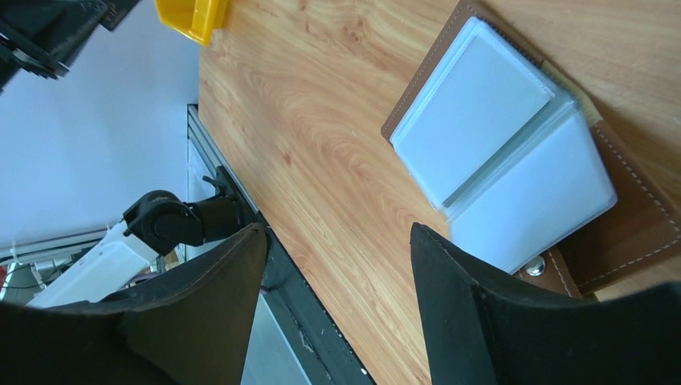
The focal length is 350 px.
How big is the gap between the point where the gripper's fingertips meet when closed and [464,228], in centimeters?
9.3

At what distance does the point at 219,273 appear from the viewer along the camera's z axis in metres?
0.092

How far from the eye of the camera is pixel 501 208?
0.175 metres

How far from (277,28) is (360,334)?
0.328 meters

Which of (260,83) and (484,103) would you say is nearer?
(484,103)

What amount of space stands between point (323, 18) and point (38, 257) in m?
0.798

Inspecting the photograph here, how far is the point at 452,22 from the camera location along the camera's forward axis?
198 millimetres

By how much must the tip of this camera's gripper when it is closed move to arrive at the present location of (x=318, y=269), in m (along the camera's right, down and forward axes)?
(-0.014, 0.068, 0.229)

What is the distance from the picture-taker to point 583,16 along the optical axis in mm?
150

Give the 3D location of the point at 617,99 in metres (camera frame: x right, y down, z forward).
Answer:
(0.119, -0.039, 0.145)

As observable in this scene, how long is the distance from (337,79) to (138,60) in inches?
19.38

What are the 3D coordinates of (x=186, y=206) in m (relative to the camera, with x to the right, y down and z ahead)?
(-0.205, 0.022, 0.468)

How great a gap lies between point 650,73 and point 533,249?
8.3 centimetres

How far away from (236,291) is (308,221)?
0.273 metres

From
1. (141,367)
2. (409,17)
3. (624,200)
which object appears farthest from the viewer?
(409,17)

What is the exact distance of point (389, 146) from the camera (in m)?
0.261

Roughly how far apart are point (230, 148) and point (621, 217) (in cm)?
51.2

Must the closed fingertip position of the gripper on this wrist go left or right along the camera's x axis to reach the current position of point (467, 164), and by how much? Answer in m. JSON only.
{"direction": "right", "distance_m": 0.080}

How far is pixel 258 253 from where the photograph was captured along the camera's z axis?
0.135 metres

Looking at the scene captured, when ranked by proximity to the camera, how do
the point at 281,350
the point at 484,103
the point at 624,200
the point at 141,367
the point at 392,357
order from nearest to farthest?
1. the point at 141,367
2. the point at 624,200
3. the point at 484,103
4. the point at 392,357
5. the point at 281,350

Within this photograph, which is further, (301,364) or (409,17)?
(301,364)

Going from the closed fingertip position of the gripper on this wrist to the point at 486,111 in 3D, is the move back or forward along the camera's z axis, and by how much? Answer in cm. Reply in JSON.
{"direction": "forward", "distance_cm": 3.0}

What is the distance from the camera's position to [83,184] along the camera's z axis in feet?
2.253

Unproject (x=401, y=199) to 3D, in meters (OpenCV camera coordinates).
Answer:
(0.048, 0.007, 0.260)

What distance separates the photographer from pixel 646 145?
0.459ft

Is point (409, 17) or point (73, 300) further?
point (73, 300)

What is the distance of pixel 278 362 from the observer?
0.519 m
